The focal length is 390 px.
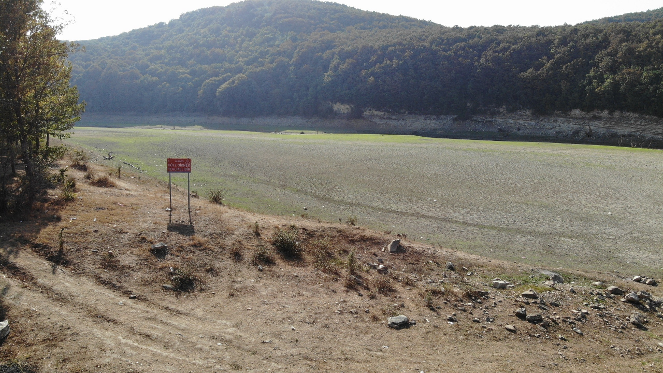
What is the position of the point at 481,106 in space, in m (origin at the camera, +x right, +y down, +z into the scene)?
(18.56, -9.81, 48.47)

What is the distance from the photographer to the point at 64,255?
782cm

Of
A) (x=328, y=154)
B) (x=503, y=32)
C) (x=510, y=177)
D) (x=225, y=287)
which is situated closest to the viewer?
(x=225, y=287)

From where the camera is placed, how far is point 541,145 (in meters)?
30.0

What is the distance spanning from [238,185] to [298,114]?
48809 millimetres

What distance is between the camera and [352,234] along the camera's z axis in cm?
1102

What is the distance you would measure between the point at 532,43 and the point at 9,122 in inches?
2111

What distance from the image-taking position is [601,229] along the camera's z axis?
40.8 feet

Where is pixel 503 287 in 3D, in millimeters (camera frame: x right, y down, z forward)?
(3561, 2083, 8125)

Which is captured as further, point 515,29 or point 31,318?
point 515,29

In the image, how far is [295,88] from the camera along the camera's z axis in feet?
233

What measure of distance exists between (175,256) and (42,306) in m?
2.80

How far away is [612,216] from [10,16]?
1967 cm

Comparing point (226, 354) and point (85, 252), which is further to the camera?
point (85, 252)

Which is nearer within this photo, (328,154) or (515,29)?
(328,154)

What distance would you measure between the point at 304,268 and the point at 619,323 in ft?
19.8

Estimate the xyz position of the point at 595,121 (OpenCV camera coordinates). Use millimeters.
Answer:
(25972, -6385, 38594)

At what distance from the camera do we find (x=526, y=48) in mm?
49344

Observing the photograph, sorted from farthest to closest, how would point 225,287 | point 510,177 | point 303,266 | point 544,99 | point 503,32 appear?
1. point 503,32
2. point 544,99
3. point 510,177
4. point 303,266
5. point 225,287

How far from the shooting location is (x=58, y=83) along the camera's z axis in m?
13.8

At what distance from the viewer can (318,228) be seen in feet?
37.8

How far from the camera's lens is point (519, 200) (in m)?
15.7

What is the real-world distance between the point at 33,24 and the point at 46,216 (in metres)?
6.32
